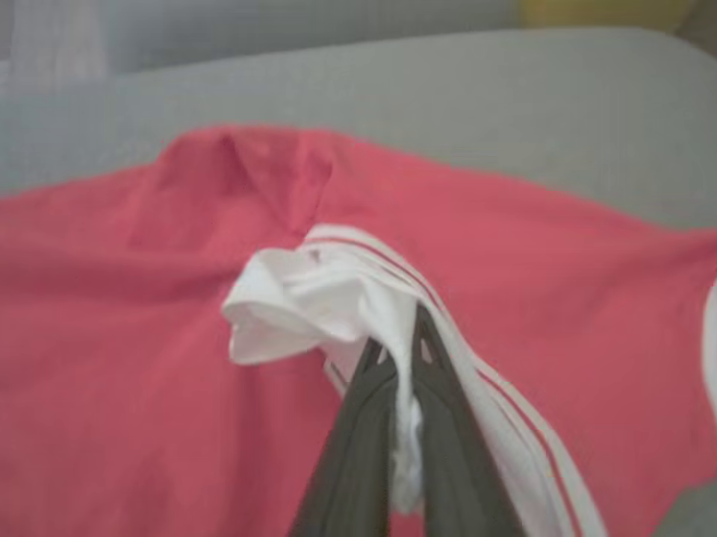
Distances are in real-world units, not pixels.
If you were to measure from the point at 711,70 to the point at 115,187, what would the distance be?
1.894ft

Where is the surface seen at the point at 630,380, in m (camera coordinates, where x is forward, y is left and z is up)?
(0.143, -0.118, -0.049)

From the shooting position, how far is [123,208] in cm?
18.8

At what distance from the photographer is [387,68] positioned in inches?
11.25

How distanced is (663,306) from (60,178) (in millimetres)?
315

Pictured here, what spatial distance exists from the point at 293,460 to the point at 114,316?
9.5 cm

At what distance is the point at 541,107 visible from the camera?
0.268 metres

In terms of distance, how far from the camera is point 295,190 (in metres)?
0.185

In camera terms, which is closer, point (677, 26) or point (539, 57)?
point (539, 57)

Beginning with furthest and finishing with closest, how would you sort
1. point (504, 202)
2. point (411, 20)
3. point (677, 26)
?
point (677, 26) → point (411, 20) → point (504, 202)

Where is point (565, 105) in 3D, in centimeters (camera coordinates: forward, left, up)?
(27.4, -16.2, 12.9)

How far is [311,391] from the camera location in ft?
0.476

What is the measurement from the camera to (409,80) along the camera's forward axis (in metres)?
0.276

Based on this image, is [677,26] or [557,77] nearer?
[557,77]

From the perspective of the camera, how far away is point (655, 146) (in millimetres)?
258

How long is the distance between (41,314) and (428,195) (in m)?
0.178

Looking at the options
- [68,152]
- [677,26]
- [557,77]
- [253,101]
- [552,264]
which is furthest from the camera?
[677,26]

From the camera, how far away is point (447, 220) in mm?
182

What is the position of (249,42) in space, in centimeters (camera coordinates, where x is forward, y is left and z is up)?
(43.3, 12.2, 25.5)

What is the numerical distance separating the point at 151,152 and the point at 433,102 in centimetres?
18.2

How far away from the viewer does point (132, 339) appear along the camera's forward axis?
0.154 meters

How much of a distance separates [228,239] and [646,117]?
0.336m

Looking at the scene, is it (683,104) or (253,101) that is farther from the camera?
(683,104)
